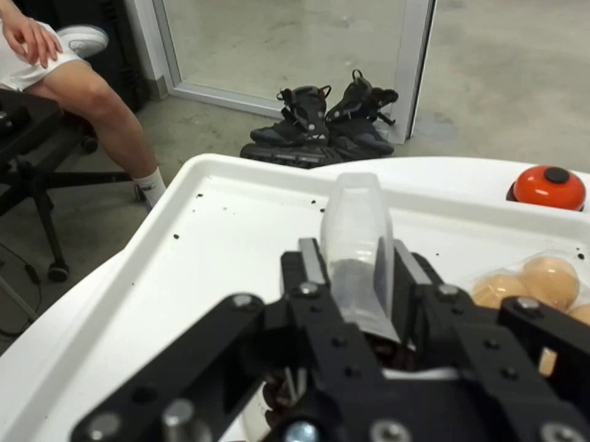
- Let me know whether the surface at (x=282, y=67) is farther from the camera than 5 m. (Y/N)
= N
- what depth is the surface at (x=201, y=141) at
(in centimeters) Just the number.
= 186.4
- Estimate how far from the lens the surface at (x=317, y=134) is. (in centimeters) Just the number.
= 160.6
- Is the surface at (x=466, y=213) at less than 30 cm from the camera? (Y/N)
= N
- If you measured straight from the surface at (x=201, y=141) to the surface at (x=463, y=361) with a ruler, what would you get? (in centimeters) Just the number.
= 185.2
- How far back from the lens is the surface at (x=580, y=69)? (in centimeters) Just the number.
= 206.8
